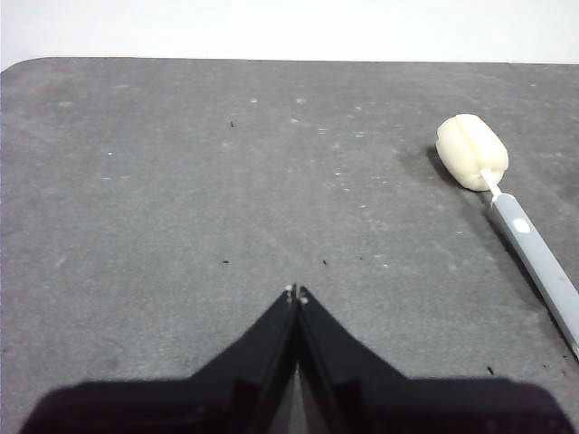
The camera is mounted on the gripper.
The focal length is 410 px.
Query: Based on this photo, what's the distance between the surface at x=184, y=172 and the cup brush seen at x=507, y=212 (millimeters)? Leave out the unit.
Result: 289
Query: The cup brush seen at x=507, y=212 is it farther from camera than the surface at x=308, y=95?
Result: No
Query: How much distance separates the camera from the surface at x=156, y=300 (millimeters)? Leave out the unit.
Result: 266
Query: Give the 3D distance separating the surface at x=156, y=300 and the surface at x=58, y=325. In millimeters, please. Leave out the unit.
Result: 56
